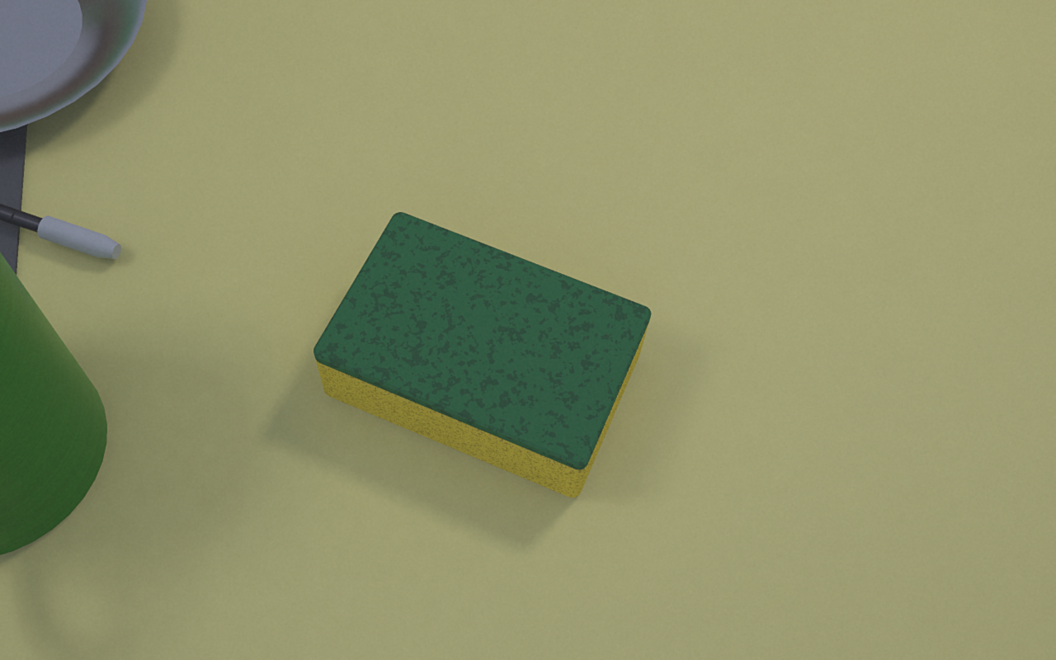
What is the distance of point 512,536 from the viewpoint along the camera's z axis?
401mm

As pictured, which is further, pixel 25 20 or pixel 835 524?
pixel 25 20

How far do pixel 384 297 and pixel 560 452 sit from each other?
0.088 metres

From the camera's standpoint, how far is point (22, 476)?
1.175 ft

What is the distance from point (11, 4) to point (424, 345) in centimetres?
27.4

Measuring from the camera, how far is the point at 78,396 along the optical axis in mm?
382

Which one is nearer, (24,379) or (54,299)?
(24,379)

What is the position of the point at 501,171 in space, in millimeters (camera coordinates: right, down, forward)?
(-12, -69, 479)

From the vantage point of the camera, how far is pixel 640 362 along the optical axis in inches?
17.21

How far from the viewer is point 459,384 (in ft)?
1.280

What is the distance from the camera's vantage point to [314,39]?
510 millimetres

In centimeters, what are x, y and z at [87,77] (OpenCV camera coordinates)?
(-18.8, -10.8, 47.1)

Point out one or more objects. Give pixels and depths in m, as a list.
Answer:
- sponge (483,352): 0.397 m

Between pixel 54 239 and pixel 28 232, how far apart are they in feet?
0.063

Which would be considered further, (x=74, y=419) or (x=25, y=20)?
(x=25, y=20)

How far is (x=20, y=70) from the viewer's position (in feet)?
1.596

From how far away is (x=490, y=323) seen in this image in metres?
0.402

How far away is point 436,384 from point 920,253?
0.219 metres
